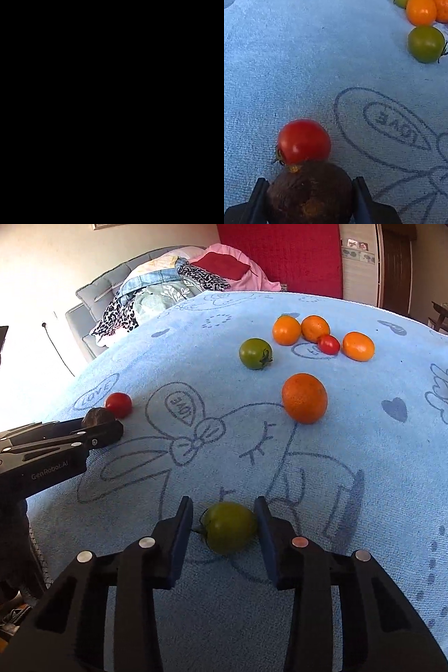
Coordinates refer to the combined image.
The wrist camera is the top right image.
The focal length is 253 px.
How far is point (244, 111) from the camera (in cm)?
16.4
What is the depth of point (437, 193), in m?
0.14
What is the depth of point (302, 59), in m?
0.20
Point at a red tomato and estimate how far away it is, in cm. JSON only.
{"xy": [304, 141], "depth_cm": 12.6}
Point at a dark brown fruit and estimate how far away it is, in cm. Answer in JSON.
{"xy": [309, 210], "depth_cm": 9.8}
